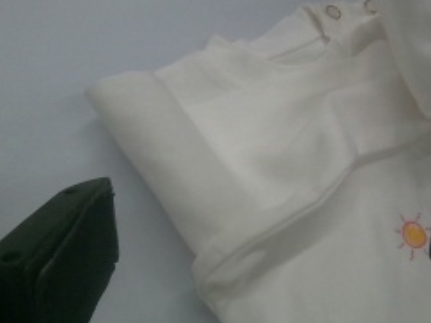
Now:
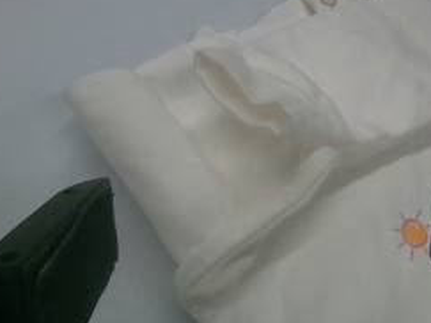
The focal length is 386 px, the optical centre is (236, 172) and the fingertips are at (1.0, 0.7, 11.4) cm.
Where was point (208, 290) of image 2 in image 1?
[223, 279]
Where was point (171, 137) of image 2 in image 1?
[188, 136]
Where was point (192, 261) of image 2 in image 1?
[209, 251]
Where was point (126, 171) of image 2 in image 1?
[146, 166]
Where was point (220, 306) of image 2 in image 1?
[234, 296]
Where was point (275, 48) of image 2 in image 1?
[283, 56]
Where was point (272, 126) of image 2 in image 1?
[284, 128]
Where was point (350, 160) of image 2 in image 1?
[355, 164]
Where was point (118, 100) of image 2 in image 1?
[139, 100]
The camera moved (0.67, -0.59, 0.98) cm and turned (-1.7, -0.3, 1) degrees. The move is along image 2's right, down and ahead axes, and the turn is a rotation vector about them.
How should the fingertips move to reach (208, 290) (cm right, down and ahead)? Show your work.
In image 1: (223, 279)
Lens distortion: small
Without the rotation = (223, 279) rotated by (1.7, 0.3, -1) degrees = (227, 267)
Shift in y = 267 - 290 = -23 px
Pixels from centre = 267 - 172 = 95 px
Depth = (focal length * move down - pixels from centre * move ahead) / shift = (386 * (-0.59) - 95 * 0.98) / (-23) = (-227.74 - 93.1) / (-23) = -320.84 / (-23) = 13.9 cm
Right of the camera = (x - centre x) * depth / focal length = (208 - 236) * 13.9 / 386 = -1.0 cm
Down from the camera = (y - centre y) * depth / focal length = (290 - 172) * 13.9 / 386 = 4.2 cm
Offset = (right, down, depth) - fingertips = (-1.0, 4.2, 13.9) - (1.0, 0.7, 11.4) = (-2.0, 3.5, 2.5) cm
Between the fingers? no
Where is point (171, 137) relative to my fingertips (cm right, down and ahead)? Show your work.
In image 1: (188, 136)
Lens distortion: small
Without the rotation = (188, 136) rotated by (1.7, 0.3, -1) degrees = (189, 125)
Shift in x = 189 - 171 = 18 px
Pixels from centre = 189 - 236 = -47 px
Depth = (focal length * move right - pixels from centre * move ahead) / shift = (386 * 0.67 - (-47) * 0.98) / 18 = (258.62 - (-46.06)) / 18 = 304.68 / 18 = 16.9 cm
Right of the camera = (x - centre x) * depth / focal length = (171 - 236) * 16.9 / 386 = -2.8 cm
Down from the camera = (y - centre y) * depth / focal length = (137 - 172) * 16.9 / 386 = -1.5 cm
Offset = (right, down, depth) - fingertips = (-2.8, -1.5, 16.9) - (1.0, 0.7, 11.4) = (-3.8, -2.2, 5.5) cm
Between the fingers? no
